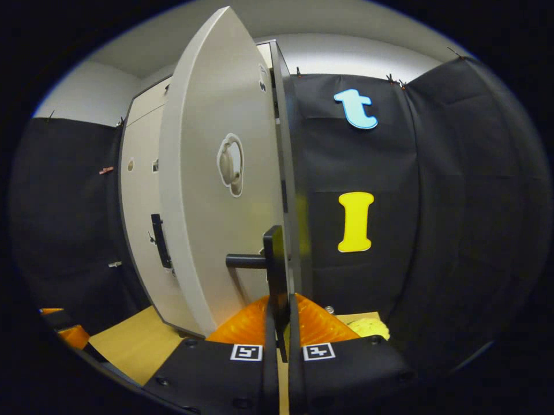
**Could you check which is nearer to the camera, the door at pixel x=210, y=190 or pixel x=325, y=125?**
The door at pixel x=210, y=190.

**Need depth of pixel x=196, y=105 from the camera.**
7.6 centimetres.

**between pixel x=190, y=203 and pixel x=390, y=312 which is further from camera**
Pixel x=390, y=312.

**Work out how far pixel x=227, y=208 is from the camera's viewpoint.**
10.6 centimetres.

